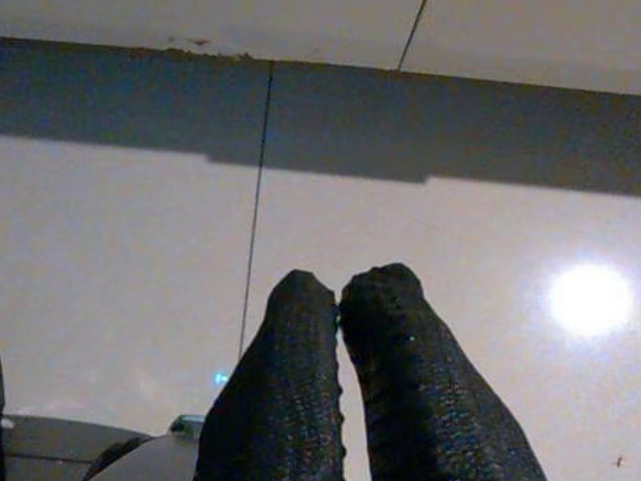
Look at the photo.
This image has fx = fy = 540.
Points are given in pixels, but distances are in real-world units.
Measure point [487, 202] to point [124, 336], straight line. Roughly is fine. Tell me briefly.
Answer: About 46 centimeters.
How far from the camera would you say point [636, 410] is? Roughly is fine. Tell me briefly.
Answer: Estimated at 64 centimeters.
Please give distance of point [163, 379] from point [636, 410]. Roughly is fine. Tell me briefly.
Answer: approx 56 centimeters
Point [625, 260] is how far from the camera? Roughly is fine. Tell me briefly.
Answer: 67 centimeters from the camera.
